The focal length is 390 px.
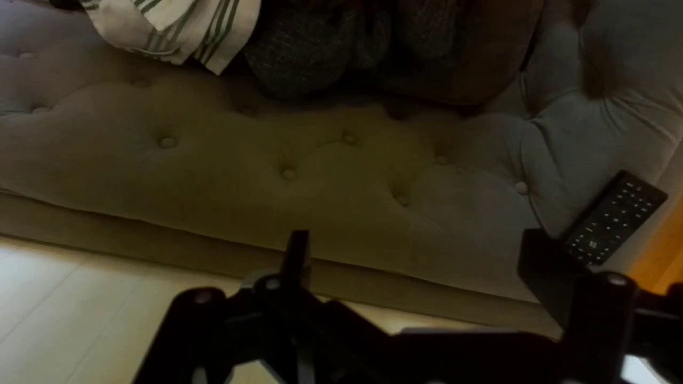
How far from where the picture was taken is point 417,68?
0.581 metres

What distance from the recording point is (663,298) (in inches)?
4.42

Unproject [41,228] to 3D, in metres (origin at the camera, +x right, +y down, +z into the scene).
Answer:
(-0.372, 0.041, 0.481)

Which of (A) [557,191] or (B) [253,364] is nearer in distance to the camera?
(B) [253,364]

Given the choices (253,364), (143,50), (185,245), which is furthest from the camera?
(143,50)

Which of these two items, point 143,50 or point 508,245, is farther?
point 143,50

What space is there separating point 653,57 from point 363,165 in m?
0.353

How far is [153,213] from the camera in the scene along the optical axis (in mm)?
468

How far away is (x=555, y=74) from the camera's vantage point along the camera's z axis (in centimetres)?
57.0

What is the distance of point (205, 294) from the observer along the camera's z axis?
0.107m

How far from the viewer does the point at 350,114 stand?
0.641 m

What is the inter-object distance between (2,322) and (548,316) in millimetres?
654

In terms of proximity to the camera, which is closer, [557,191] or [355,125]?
[557,191]

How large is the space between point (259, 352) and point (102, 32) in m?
0.570

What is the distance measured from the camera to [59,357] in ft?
1.255

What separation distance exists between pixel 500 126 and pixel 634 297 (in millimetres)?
564

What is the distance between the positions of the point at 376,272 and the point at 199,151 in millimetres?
277

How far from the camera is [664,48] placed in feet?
1.359

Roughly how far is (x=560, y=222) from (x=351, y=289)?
0.281 meters

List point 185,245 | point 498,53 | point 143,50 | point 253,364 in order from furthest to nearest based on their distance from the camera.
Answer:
point 498,53 > point 143,50 > point 185,245 > point 253,364

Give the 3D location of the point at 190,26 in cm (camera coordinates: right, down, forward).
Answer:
(-19.8, -21.7, 50.4)

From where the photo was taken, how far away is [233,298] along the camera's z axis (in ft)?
0.382

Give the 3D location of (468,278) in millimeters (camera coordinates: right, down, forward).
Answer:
(161, 108, 508)
